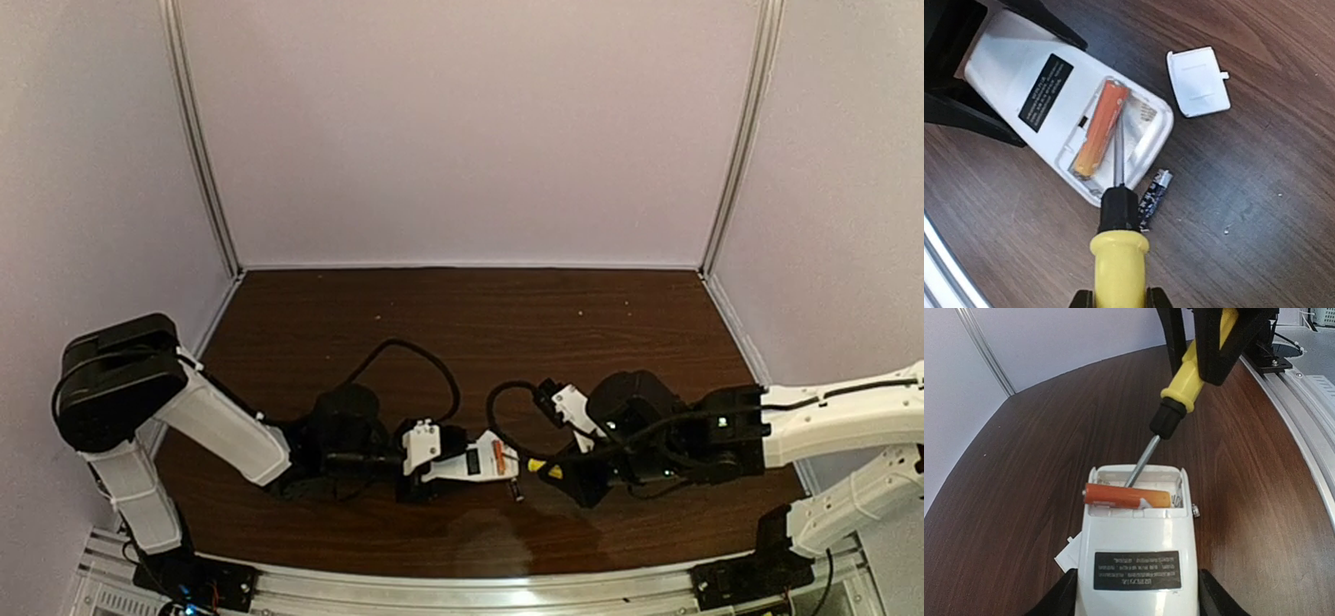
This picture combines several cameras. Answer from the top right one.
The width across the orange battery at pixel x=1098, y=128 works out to one centimetre.
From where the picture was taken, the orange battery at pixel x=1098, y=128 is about fourteen centimetres away.
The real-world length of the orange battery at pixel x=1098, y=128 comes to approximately four centimetres.
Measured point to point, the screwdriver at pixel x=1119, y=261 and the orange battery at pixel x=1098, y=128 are six centimetres apart.
